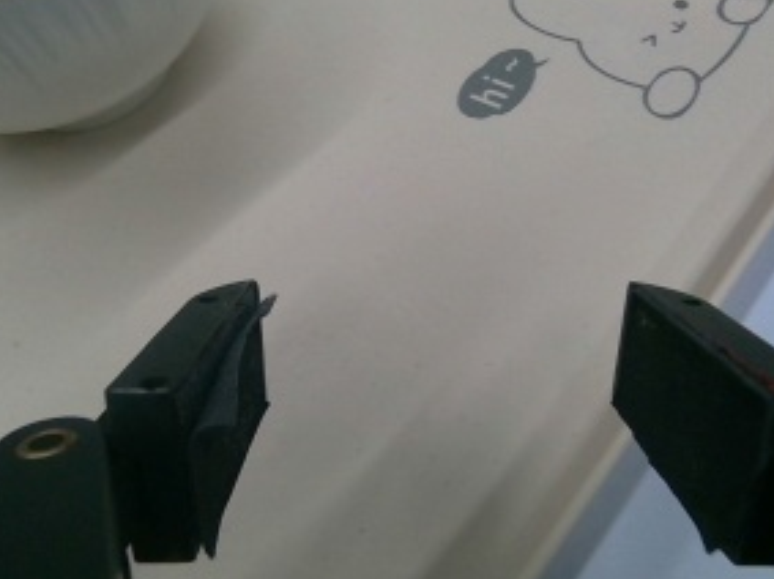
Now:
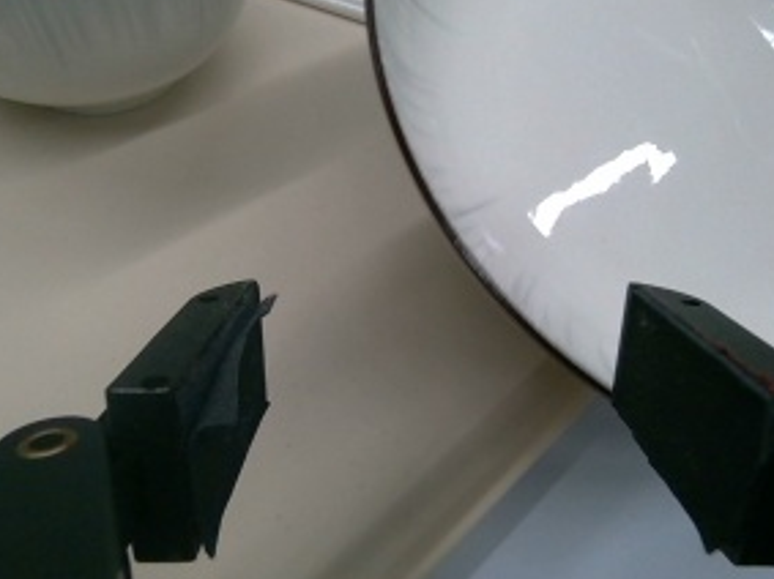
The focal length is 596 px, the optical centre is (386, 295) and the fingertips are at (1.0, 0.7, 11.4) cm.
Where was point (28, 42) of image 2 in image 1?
out of view
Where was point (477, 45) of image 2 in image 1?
out of view
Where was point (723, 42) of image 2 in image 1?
out of view
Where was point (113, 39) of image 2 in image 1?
[77, 40]
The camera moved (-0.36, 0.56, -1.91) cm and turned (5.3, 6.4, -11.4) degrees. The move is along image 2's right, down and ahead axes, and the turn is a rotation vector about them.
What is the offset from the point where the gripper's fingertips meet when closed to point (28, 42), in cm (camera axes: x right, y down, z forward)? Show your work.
Match in image 1: out of view, so can't triangulate
Depth ≈ 14.4 cm
Right of the camera = (x - centre x) × depth / focal length = (28 - 386) × 14.4 / 596 = -8.6 cm
Down from the camera = (y - centre y) × depth / focal length = (42 - 295) × 14.4 / 596 = -6.1 cm
Offset = (right, down, depth) - fingertips = (-8.6, -6.1, 14.4) - (1.0, 0.7, 11.4) = (-9.6, -6.8, 3.0) cm
Would closing now pinch that exact spot? no
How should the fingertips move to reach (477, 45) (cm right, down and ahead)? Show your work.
Match in image 1: out of view, so can't triangulate
Depth ≈ 14.7 cm
Right of the camera = (x - centre x) × depth / focal length = (477 - 386) × 14.7 / 596 = 2.2 cm
Down from the camera = (y - centre y) × depth / focal length = (45 - 295) × 14.7 / 596 = -6.2 cm
Offset = (right, down, depth) - fingertips = (2.2, -6.2, 14.7) - (1.0, 0.7, 11.4) = (1.2, -6.9, 3.3) cm
Would closing now pinch that exact spot? no
